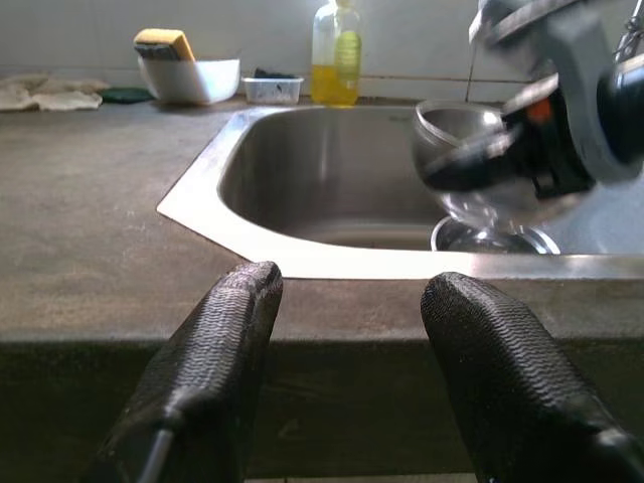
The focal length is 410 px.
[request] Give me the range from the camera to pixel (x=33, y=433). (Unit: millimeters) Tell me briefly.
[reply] About 151 mm.
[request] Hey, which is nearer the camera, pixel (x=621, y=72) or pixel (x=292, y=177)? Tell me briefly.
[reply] Pixel (x=621, y=72), I think.
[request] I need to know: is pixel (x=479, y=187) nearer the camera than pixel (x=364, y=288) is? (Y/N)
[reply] N
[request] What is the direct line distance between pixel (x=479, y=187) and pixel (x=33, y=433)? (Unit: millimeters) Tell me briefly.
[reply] Roughly 243 mm in a straight line.
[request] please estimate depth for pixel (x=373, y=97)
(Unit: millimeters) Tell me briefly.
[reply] Estimated at 649 mm.
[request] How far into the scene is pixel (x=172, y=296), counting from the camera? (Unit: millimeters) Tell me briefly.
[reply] Approximately 156 mm.
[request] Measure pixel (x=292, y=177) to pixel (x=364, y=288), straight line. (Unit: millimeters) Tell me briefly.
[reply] Best guess: 427 mm.
